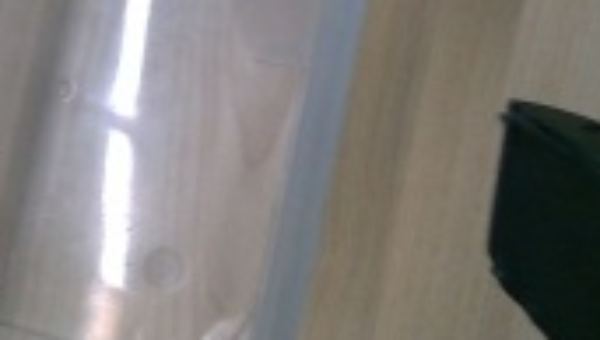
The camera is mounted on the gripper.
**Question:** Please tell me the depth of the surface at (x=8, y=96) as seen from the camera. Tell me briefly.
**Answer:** Roughly 0.219 metres from the viewpoint.

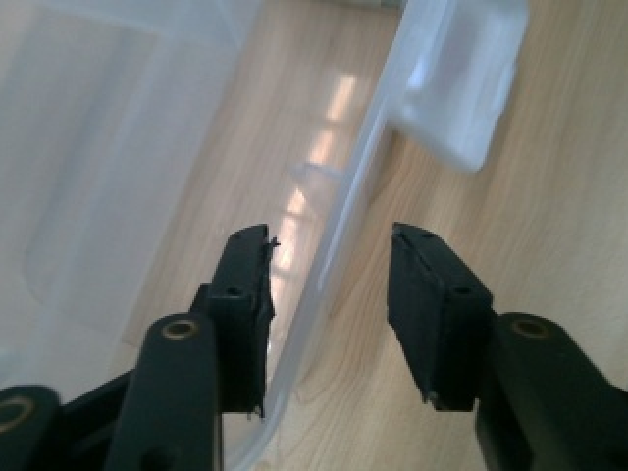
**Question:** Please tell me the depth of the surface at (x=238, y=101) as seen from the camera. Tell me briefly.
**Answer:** Roughly 0.236 metres from the viewpoint.

